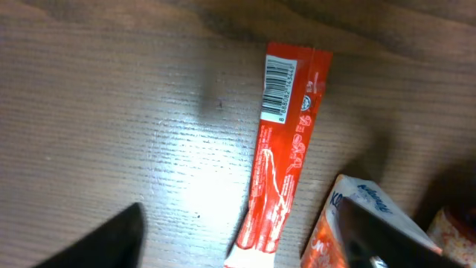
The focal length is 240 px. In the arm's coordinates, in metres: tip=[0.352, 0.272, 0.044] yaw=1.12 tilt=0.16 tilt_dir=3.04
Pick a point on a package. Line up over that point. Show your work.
Package: pixel (323, 256)
Going straight down, the gripper lands at: (240, 166)
Gap right in the image ≈ 0.048 m
Gap up in the image ≈ -0.044 m
Image right, in the arm's axes = (cos(yaw), sin(yaw)) = (cos(1.12), sin(1.12)) = (0.436, 0.900)
Image up, in the arm's axes = (-sin(yaw), cos(yaw)) = (-0.900, 0.436)
Move = gap right * image right + gap up * image up = 0.048 * (0.436, 0.900) + (-0.044) * (-0.900, 0.436) = (0.061, 0.024) m
Target = tip + move = (0.352, 0.272) + (0.061, 0.024) = (0.413, 0.296) m
Length of the move = sqrt(0.061^2 + 0.024^2) = 0.066 m
Lined up already (within 0.02 m)? 0.066 >= 0.02, so no
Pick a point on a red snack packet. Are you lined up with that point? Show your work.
Red snack packet: pixel (296, 70)
Going straight down, the gripper lands at: (240, 166)
Gap right in the image ≈ 0.029 m
Gap up in the image ≈ 0.056 m
Image right, in the arm's axes = (cos(yaw), sin(yaw)) = (cos(1.12), sin(1.12)) = (0.436, 0.900)
Image up, in the arm's axes = (-sin(yaw), cos(yaw)) = (-0.900, 0.436)
Move = gap right * image right + gap up * image up = 0.029 * (0.436, 0.900) + 0.056 * (-0.900, 0.436) = (-0.038, 0.051) m
Target = tip + move = (0.352, 0.272) + (-0.038, 0.051) = (0.314, 0.323) m
Length of the move = sqrt((-0.038)^2 + 0.051^2) = 0.064 m
Lined up (within 0.02 m)? 0.064 >= 0.02, so no
